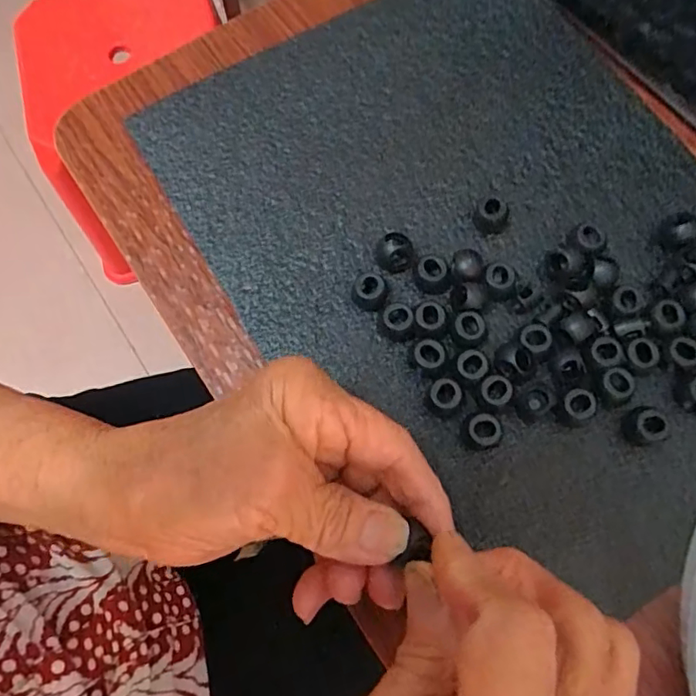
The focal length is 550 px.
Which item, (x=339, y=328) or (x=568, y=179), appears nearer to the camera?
(x=339, y=328)

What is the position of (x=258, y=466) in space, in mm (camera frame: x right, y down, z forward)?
(-28, 37, 171)

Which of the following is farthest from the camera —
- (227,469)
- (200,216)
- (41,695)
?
(200,216)

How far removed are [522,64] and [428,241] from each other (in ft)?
0.426

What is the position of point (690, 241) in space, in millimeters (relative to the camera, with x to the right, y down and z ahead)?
(166, -52, 265)

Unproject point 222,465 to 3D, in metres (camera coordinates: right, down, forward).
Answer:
(-0.039, 0.036, 0.168)

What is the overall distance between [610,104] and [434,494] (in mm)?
249

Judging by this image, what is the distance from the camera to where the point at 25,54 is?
0.635 m

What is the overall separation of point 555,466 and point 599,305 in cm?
7.8

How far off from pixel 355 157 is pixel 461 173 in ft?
0.189

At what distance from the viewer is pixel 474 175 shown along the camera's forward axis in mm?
293

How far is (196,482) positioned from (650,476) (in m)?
0.198

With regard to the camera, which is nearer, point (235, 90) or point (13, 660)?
point (13, 660)

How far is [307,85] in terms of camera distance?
309 millimetres

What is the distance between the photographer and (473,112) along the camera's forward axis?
0.999 feet

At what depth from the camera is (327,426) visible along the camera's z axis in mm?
181

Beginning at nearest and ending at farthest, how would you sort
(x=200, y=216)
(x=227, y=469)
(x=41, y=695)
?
(x=227, y=469)
(x=41, y=695)
(x=200, y=216)

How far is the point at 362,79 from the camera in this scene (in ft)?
1.019

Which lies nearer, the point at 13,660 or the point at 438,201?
the point at 13,660

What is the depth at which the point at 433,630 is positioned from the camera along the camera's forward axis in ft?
0.547

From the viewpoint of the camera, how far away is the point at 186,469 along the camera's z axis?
0.551ft

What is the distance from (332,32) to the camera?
1.056 feet

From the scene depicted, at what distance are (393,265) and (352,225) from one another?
0.032m
